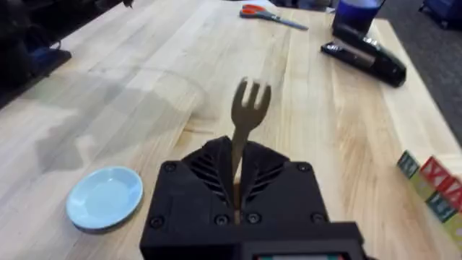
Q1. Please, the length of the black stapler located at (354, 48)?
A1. 157 mm

